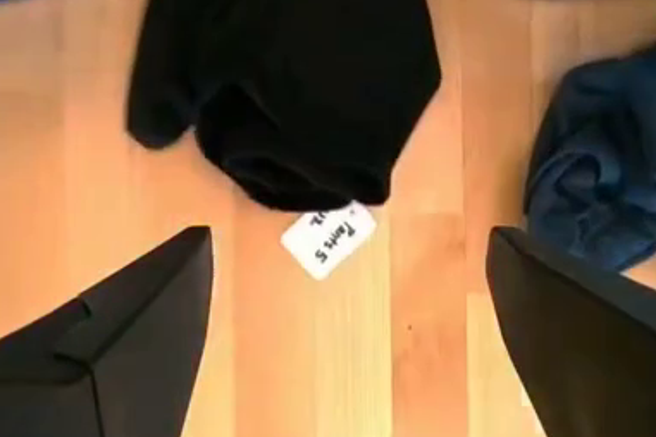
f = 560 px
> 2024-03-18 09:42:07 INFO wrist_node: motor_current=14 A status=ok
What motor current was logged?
The logged motor current was 14 A.
> what's the forward distance to the tag near [328, 238] from the fingertips along the approach axis
[meters]
about 0.208 metres
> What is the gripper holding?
The gripper isn't holding anything.
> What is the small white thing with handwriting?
It is a label with handwritten text on it.
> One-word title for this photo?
Laundry
